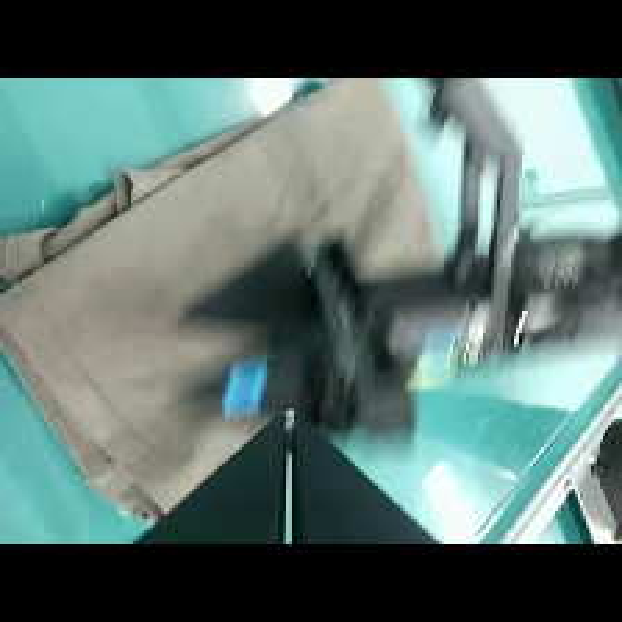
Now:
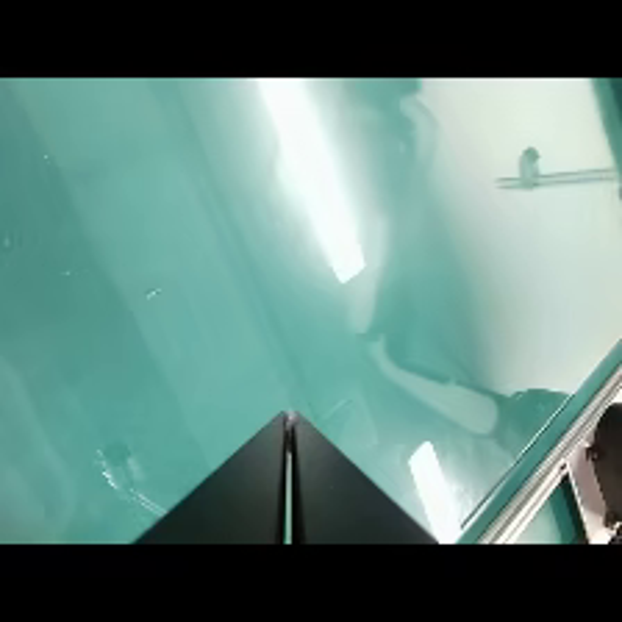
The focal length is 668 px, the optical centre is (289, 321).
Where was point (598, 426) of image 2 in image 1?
[601, 442]
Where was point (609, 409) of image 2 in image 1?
[612, 426]
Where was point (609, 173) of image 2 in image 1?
[602, 192]
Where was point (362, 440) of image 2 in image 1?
[365, 461]
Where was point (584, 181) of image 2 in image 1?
[577, 201]
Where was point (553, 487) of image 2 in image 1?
[560, 503]
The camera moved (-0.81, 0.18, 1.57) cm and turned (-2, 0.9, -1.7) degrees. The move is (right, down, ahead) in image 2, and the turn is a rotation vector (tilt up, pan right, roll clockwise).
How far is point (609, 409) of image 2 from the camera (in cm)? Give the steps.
Same point in image 1: (612, 426)
Lens distortion: small
Corrected for the turn = (612, 426) rotated by (2, -0.9, 1.7) degrees = (595, 411)
Parallax in x = 595 - 609 = -14 px
Pixels from centre = 595 - 289 = 306 px
Depth = (focal length · move right - pixels from centre · move ahead) / parallax = (668 · (-0.81) - 306 · 1.57) / (-14) = (-541.08 - 480.42) / (-14) = -1021.5 / (-14) = 73.0 cm
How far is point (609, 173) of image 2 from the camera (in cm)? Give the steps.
Same point in image 1: (602, 192)
Lens distortion: small
Corrected for the turn = (602, 192) rotated by (2, -0.9, 1.7) degrees = (595, 178)
Parallax in x = 595 - 609 = -14 px
Pixels from centre = 595 - 289 = 306 px
Depth = (focal length · move right - pixels from centre · move ahead) / parallax = (668 · (-0.81) - 306 · 1.57) / (-14) = (-541.08 - 480.42) / (-14) = -1021.5 / (-14) = 73.0 cm
